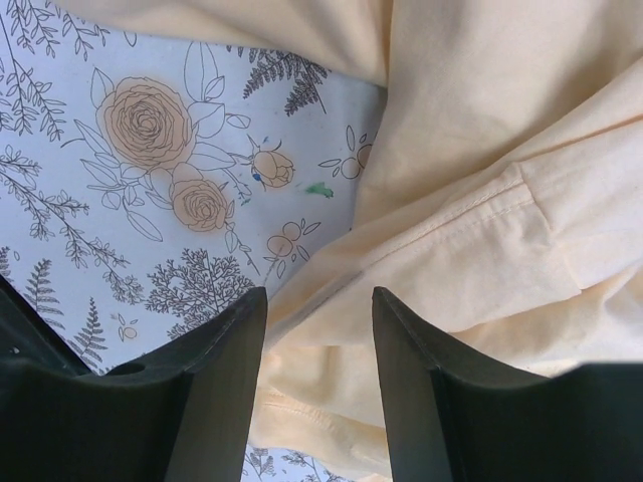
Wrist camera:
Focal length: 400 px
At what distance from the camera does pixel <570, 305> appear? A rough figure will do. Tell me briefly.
6 in.

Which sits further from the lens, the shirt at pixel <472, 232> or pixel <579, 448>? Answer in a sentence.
The shirt at pixel <472, 232> is further.

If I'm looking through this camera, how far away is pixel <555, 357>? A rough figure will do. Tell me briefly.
About 6 in from the camera.

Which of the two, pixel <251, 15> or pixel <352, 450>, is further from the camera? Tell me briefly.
Pixel <352, 450>, I'd say.

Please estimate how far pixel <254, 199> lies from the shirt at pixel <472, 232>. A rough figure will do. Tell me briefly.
4 in

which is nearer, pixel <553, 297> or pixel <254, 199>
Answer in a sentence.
Pixel <553, 297> is closer.

